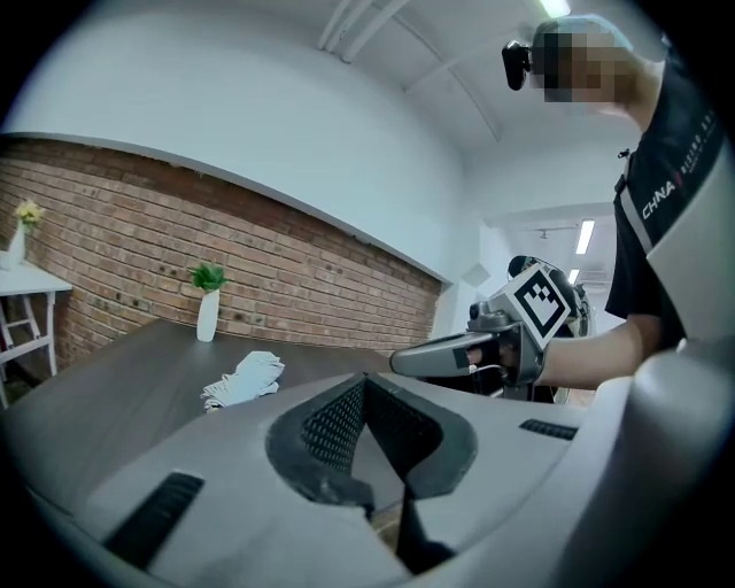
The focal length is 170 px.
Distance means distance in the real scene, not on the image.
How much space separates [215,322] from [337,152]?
101.7 cm

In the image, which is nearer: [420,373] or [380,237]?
[420,373]

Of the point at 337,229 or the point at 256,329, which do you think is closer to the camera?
the point at 256,329

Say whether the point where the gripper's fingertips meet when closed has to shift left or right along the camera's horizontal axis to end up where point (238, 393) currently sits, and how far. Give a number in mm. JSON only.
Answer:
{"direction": "left", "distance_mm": 263}

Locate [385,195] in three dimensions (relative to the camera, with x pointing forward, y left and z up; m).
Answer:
(1.005, -0.115, 0.598)

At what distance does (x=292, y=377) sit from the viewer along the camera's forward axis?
50.8 centimetres

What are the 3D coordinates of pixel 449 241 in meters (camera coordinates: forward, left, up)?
(1.461, -0.751, 0.449)

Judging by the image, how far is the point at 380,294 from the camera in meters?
1.185

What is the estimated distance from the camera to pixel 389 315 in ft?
4.092

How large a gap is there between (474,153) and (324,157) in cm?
209.8

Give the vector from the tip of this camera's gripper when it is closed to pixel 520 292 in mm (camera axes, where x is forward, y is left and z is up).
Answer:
(22, -137, 52)

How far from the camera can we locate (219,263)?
636 millimetres

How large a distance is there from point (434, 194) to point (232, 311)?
5.416 feet

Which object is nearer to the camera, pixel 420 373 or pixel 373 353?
pixel 420 373

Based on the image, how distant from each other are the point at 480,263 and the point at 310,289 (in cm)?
142.3

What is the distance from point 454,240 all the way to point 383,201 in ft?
2.949

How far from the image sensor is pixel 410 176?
45.17 inches

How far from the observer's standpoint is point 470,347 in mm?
146

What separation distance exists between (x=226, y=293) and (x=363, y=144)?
1140 millimetres

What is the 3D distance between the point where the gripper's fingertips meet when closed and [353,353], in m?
0.919

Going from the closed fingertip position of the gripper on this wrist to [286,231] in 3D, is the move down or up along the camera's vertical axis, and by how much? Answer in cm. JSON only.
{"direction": "up", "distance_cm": 35.5}

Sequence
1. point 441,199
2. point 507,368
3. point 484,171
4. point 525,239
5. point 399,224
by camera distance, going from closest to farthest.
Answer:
point 507,368, point 399,224, point 441,199, point 484,171, point 525,239

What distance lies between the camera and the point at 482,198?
151.1 cm

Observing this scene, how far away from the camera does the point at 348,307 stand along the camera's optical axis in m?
1.041

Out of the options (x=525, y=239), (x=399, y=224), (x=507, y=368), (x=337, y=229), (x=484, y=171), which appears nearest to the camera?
(x=507, y=368)

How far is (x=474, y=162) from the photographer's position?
5.341ft

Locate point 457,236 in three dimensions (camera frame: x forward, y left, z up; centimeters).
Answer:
(155.7, -89.4, 54.4)
